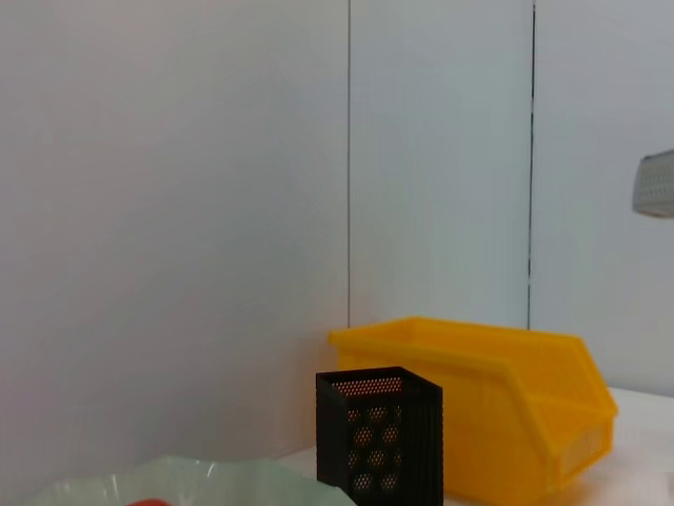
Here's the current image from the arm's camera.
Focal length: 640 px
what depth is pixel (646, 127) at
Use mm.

854 mm.

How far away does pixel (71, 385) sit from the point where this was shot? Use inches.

17.9 in.

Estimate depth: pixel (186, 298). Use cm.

52.2 cm.

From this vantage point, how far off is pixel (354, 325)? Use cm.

67.9 cm.

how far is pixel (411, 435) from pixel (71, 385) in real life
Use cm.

23.9 cm.

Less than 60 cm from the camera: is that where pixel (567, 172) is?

No.

